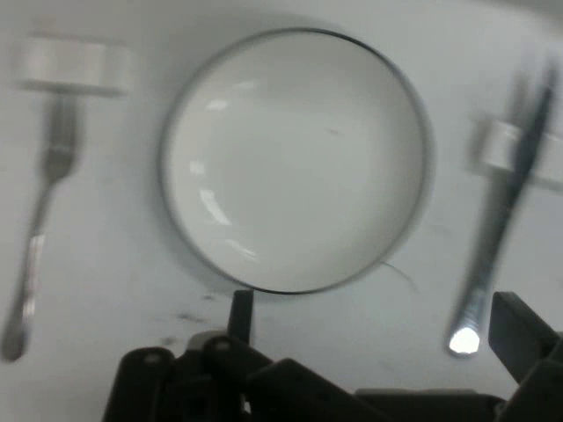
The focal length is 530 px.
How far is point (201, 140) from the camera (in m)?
0.399
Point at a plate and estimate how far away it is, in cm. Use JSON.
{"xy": [294, 163], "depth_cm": 39.8}
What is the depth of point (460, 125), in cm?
39.5
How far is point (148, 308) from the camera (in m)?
0.408
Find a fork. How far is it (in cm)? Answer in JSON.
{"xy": [59, 156], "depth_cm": 40.8}
